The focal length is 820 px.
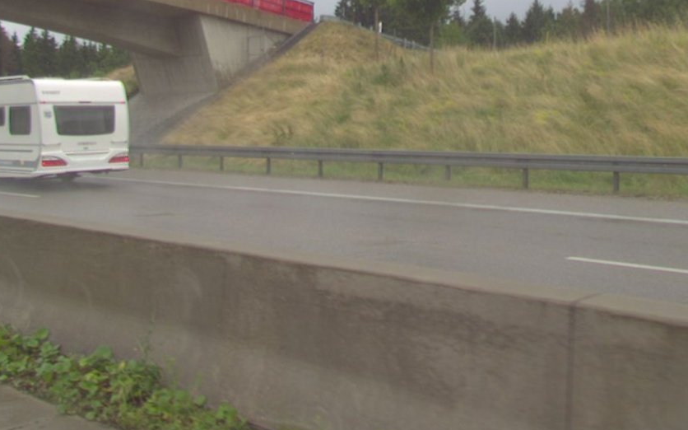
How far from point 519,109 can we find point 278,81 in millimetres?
12747

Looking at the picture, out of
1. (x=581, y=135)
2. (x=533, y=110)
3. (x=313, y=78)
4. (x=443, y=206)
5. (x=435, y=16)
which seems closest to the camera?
(x=443, y=206)

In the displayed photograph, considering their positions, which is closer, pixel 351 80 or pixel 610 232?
pixel 610 232

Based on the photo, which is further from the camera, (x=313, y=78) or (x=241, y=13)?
(x=241, y=13)

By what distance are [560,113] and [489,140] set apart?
214 cm

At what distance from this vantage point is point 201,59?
117ft

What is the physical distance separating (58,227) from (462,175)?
39.8 feet

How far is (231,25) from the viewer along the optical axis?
119ft

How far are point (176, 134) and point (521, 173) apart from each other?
8.69m

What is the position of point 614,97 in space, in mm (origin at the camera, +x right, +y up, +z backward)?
(7360, 3083, -22003)

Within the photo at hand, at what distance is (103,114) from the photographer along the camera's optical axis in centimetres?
1636

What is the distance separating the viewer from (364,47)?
37623 mm

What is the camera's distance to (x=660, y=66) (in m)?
22.7

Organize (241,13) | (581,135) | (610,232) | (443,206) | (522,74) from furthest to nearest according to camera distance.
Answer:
(241,13) → (522,74) → (581,135) → (443,206) → (610,232)

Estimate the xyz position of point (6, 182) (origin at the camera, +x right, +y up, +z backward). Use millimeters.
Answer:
(-5822, 562, -14321)

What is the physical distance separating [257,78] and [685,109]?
63.4 ft

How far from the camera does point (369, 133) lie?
2576 centimetres

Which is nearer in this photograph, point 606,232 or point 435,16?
point 606,232

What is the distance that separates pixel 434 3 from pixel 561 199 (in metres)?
13.6

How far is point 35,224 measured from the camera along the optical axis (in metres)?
13.1

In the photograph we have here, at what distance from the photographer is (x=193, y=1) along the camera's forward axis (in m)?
34.2

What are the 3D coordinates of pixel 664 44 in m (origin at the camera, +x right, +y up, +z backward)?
(9.34, 4.78, -23.33)

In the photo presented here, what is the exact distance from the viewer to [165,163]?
1745cm
